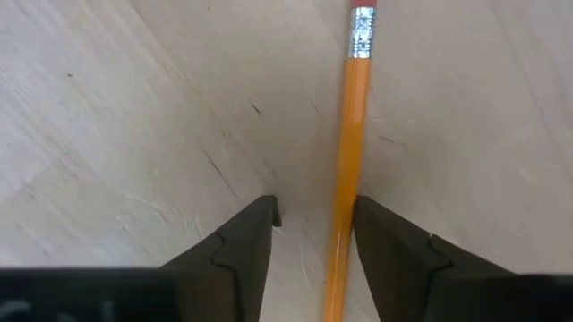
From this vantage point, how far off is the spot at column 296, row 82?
7.9 cm.
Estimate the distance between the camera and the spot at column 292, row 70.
7.8 cm.
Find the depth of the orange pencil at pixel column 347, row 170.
8.6 cm.
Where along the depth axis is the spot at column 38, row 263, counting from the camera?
9.0 cm.
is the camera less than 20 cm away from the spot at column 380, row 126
Yes.
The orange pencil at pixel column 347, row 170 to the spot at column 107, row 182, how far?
7.0 cm.
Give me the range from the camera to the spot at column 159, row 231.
8.8 cm.
